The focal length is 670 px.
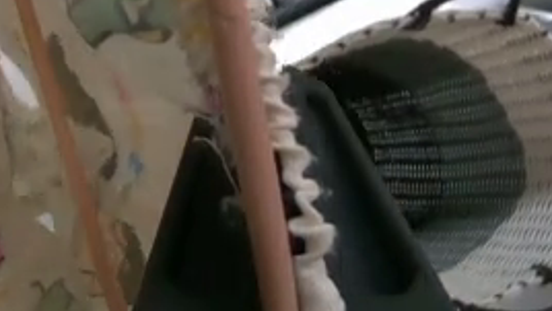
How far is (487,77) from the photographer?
3.900ft

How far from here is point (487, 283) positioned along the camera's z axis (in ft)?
3.31

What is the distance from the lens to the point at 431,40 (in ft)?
3.77

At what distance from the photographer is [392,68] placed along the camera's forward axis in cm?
128.7

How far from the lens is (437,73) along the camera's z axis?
1259mm

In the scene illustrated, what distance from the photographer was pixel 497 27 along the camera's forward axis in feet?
3.40

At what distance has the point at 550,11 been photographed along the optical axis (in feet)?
5.29

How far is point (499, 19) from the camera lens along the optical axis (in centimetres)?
100.4
